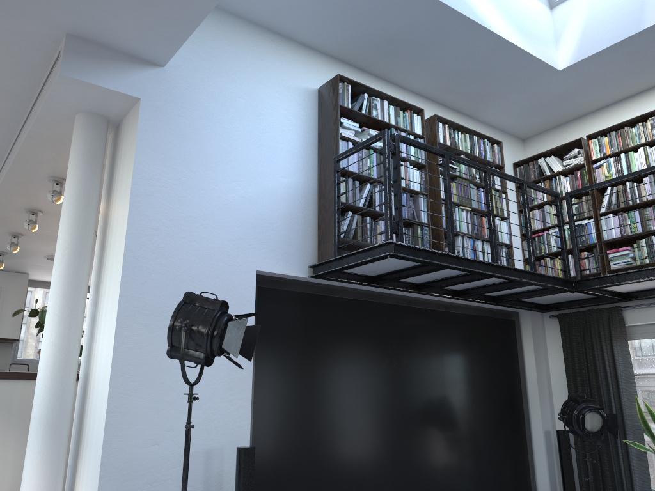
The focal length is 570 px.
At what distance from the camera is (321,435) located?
433 centimetres

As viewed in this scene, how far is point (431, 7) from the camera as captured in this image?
4.57 m

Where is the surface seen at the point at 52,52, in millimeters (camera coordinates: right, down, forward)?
(-1926, -1193, 3974)

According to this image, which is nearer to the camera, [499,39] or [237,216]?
[237,216]

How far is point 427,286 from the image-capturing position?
502 cm

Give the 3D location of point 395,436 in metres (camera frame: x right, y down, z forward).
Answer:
(0.57, 1.80, 4.76)

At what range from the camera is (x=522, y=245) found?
6321 millimetres

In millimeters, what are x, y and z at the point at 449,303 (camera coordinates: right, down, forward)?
(1195, 790, 5556)

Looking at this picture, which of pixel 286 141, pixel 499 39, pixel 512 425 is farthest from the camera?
pixel 512 425

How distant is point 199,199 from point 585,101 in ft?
14.1

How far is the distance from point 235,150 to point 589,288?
3.23 m

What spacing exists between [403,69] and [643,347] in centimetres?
356

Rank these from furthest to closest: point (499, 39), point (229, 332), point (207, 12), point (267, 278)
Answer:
point (499, 39) → point (267, 278) → point (207, 12) → point (229, 332)

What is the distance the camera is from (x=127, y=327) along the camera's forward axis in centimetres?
354

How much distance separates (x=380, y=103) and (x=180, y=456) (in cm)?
331

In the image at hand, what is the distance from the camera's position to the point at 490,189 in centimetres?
464

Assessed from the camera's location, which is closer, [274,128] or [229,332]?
[229,332]

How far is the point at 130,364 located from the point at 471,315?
3464 millimetres

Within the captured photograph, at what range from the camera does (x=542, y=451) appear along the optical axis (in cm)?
573

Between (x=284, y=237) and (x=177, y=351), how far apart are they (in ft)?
5.07

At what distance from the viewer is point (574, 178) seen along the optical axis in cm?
598

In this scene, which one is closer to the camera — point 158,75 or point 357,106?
point 158,75

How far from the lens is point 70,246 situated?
3.86m
